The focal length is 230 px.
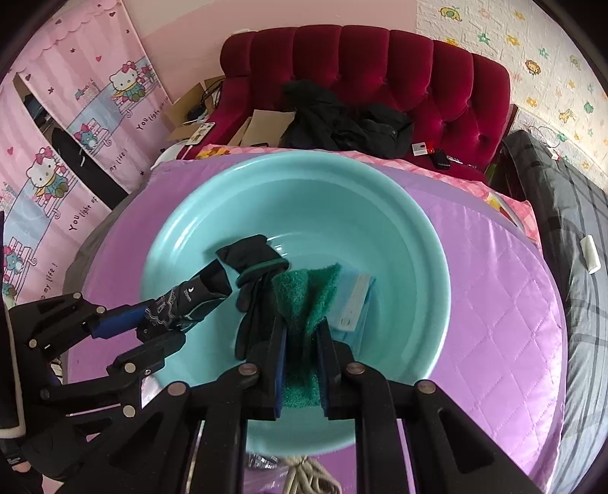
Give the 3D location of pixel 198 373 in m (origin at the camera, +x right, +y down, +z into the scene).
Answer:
(-0.093, 0.101, 0.183)

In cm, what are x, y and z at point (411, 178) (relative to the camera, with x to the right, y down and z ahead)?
(16.7, -12.8, 30.6)

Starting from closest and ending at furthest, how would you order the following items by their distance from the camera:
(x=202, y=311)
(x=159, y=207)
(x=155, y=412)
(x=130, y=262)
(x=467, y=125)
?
(x=155, y=412) → (x=202, y=311) → (x=130, y=262) → (x=159, y=207) → (x=467, y=125)

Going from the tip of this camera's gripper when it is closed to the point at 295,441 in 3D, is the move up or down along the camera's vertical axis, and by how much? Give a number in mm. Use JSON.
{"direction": "down", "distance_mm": 84}

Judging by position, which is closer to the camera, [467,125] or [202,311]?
[202,311]

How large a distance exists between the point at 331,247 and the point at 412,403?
0.218 m

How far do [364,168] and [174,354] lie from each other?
0.247 m

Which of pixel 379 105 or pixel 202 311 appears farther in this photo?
pixel 379 105

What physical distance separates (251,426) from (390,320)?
154mm

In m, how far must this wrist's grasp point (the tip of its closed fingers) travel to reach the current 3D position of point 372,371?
0.058

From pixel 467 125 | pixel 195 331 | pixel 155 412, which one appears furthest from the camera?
pixel 467 125

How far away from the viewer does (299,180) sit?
0.240 meters

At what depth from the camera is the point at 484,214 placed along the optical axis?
0.861 ft

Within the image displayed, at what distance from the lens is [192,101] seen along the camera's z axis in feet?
3.075

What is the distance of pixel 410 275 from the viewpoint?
187 mm

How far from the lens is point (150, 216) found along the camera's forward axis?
0.344 metres

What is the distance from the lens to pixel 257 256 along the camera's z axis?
0.788 feet

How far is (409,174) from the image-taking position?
0.312 metres

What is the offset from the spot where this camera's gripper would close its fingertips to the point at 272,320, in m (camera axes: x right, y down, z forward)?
(-0.028, 0.018, 0.091)

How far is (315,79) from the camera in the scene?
0.711 m

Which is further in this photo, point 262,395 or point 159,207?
point 159,207

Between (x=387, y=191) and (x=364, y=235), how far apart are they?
0.056m

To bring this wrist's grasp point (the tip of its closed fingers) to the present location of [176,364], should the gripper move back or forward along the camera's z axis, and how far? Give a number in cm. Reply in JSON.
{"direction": "forward", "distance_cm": 4.2}

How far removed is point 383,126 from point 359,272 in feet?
2.256

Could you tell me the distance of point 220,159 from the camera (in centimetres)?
37.2

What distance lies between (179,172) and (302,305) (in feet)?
1.303

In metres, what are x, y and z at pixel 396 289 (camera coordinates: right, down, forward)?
(0.091, 0.025, 0.207)
